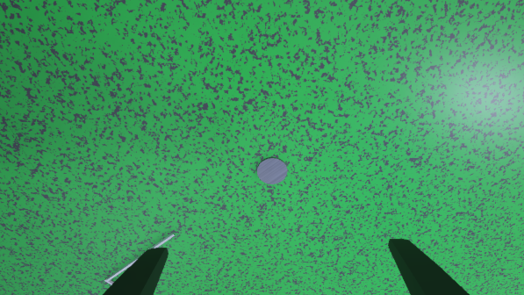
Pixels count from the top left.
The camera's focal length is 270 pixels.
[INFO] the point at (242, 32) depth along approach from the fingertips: 6.8cm
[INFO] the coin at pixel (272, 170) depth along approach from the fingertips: 7.0cm
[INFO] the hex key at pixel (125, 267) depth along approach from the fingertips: 7.1cm
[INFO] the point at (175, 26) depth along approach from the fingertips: 6.7cm
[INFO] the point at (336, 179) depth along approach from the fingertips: 7.4cm
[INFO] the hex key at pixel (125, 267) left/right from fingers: left 12.2cm
